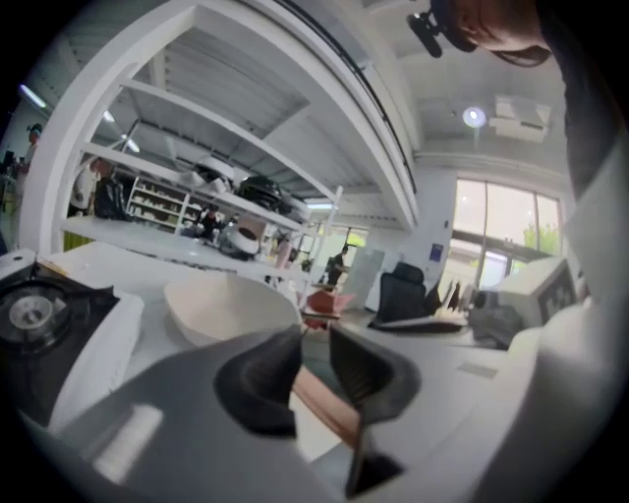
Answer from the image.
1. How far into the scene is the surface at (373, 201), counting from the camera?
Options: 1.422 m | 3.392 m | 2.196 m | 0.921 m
3.392 m
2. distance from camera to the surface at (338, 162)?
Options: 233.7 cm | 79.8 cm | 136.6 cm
233.7 cm
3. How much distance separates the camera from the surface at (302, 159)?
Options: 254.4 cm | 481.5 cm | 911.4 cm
254.4 cm
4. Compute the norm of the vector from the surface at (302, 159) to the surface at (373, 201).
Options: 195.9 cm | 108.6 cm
195.9 cm
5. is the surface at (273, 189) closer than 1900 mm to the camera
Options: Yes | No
Yes
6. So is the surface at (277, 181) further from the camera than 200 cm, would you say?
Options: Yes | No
No
